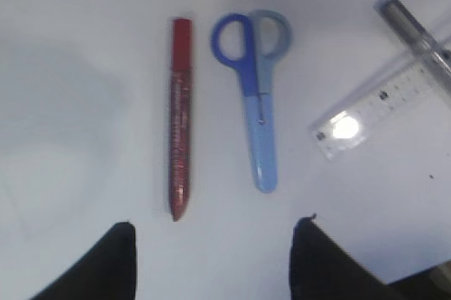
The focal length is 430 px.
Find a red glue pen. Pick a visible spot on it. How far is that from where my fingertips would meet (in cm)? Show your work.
Where the fingertips would meet: pixel (215, 250), depth: about 12.0 cm
Red glue pen: pixel (180, 118), depth: about 27.3 cm
Forward = object depth - fingertip depth = 27.3 - 12.0 = 15.3 cm
Right of the fingertips: about -1.9 cm
Down from the fingertips: about -4.5 cm
Straight-line distance = sqrt(forward^2 + right^2 + down^2) = sqrt(15.3^2 + (-1.9)^2 + (-4.5)^2) = 16.1 cm
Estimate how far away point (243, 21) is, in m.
0.280
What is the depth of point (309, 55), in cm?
29.3
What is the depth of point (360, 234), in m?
0.308
